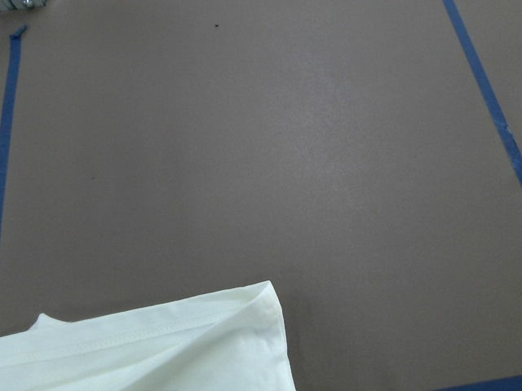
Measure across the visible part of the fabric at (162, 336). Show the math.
Real span ≈ 18.6 cm
Edge pixels: (6, 336), (285, 336)
Span in the image = 285 - 6 = 279 px
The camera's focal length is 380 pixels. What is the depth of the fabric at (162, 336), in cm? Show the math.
Distance from the camera = focal length · real span / span in the image = 380 · 18.6 / 279 = 25.3 cm
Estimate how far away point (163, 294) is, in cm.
26.1
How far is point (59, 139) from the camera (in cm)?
31.0
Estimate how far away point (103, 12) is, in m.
0.36
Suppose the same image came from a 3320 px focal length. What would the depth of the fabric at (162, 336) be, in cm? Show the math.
Distance from the camera = focal length · real span / span in the image = 3320 · 18.6 / 279 = 221.3 cm
